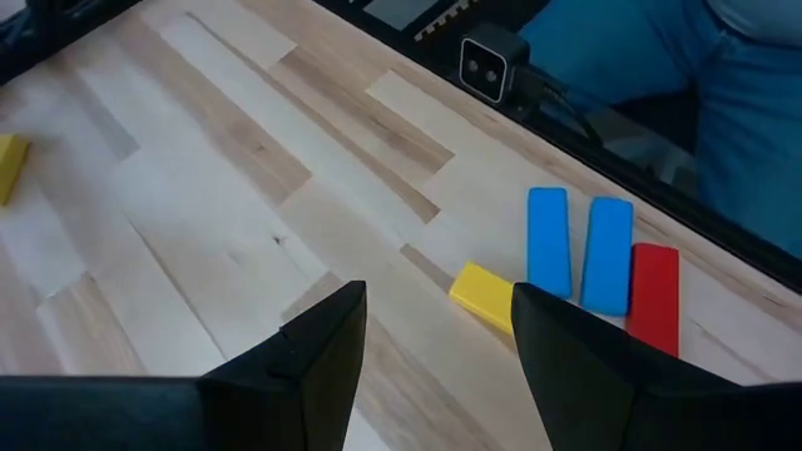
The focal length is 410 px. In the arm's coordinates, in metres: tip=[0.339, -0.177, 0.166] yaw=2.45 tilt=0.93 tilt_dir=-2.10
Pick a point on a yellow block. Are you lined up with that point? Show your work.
Yellow block: at (483, 295)
Going straight down, the gripper lands at: (478, 399)
Error right in the picture ≈ 0.010 m
Error up in the picture ≈ 0.056 m
Picture right, in the arm's axes = (cos(yaw), sin(yaw)) = (cos(2.45), sin(2.45)) = (-0.770, 0.638)
Picture up, in the arm's axes = (-sin(yaw), cos(yaw)) = (-0.638, -0.770)
Move = error right * picture right + error up * picture up = 0.010 * (-0.770, 0.638) + 0.056 * (-0.638, -0.770) = (-0.043, -0.037) m
New position = tip + move = (0.339, -0.177) + (-0.043, -0.037) = (0.296, -0.214) m
Distance to move = sqrt((-0.043)^2 + (-0.037)^2) = 0.057 m
Lined up (within 0.02 m)? 0.057 >= 0.02, so no
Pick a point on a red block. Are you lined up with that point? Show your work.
Red block: at (653, 298)
Going straight down, the gripper lands at: (478, 399)
Error right in the picture ≈ 0.107 m
Error up in the picture ≈ 0.048 m
Picture right, in the arm's axes = (cos(yaw), sin(yaw)) = (cos(2.45), sin(2.45)) = (-0.770, 0.638)
Picture up, in the arm's axes = (-sin(yaw), cos(yaw)) = (-0.638, -0.770)
Move = error right * picture right + error up * picture up = 0.107 * (-0.770, 0.638) + 0.048 * (-0.638, -0.770) = (-0.113, 0.031) m
New position = tip + move = (0.339, -0.177) + (-0.113, 0.031) = (0.226, -0.146) m
Distance to move = sqrt((-0.113)^2 + 0.031^2) = 0.117 m
Lined up (within 0.02 m)? 0.117 >= 0.02, so no
